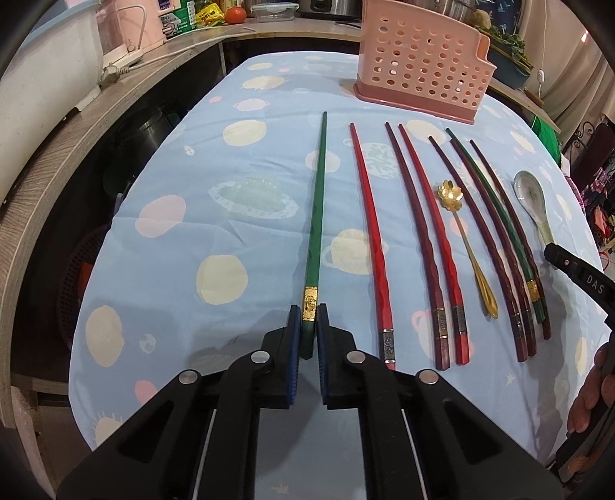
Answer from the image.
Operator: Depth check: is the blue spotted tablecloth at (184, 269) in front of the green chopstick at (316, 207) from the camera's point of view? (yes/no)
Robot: Yes.
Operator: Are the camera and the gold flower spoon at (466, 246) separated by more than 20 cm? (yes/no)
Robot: No.
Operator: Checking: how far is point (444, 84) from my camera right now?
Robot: 20.5 cm.
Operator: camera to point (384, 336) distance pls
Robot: 12.5 cm.
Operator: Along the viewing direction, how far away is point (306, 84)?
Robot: 27.1 cm.
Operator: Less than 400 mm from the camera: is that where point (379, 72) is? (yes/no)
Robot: Yes.
